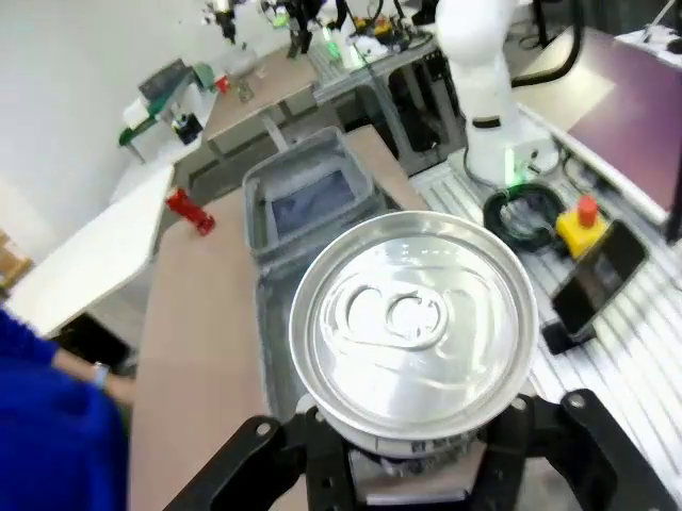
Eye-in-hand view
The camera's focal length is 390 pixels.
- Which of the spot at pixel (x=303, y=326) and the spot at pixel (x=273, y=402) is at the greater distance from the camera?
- the spot at pixel (x=273, y=402)
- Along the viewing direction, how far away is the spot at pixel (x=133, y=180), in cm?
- 142.4 cm
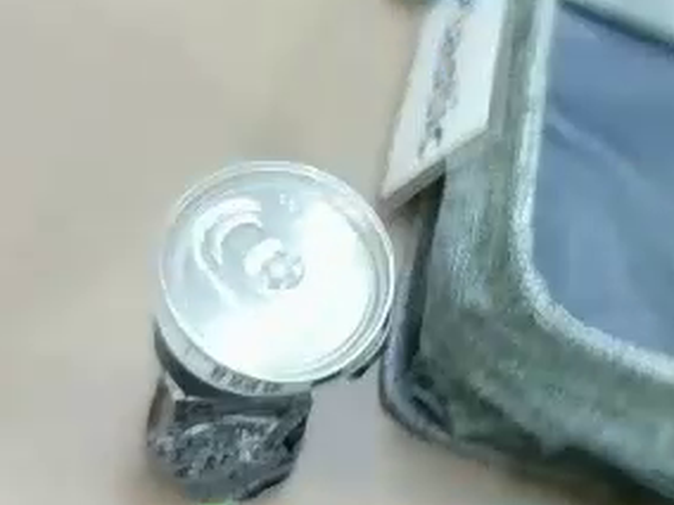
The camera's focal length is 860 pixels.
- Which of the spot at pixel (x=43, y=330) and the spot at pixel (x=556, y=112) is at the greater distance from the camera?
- the spot at pixel (x=556, y=112)
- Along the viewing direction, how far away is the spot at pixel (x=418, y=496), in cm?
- 30.3 cm
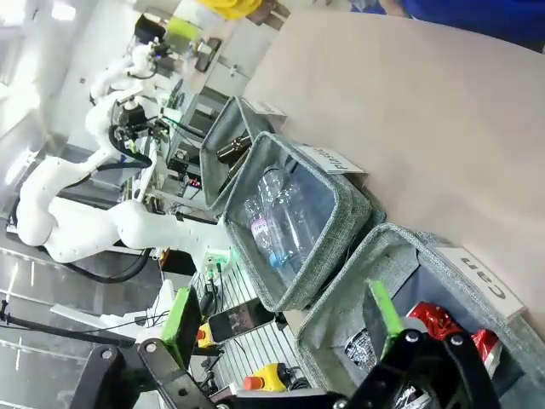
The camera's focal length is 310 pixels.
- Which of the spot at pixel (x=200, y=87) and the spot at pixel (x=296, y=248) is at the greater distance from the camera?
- the spot at pixel (x=200, y=87)
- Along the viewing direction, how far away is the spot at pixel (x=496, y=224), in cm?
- 29.6 cm
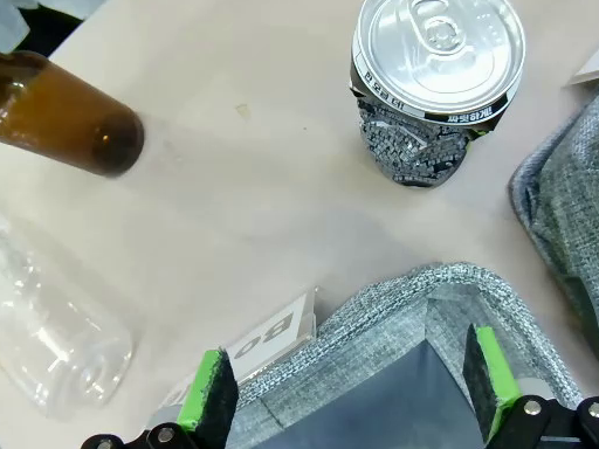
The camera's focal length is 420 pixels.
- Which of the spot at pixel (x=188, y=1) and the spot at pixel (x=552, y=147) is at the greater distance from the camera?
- the spot at pixel (x=188, y=1)
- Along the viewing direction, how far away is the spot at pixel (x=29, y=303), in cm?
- 29.2 cm
